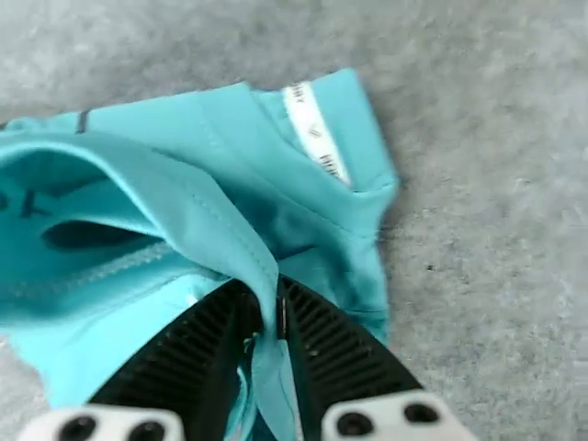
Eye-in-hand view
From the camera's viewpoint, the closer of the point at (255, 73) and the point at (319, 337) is the point at (319, 337).
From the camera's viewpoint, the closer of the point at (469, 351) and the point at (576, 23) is the point at (576, 23).
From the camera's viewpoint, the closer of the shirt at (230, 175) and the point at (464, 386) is the shirt at (230, 175).
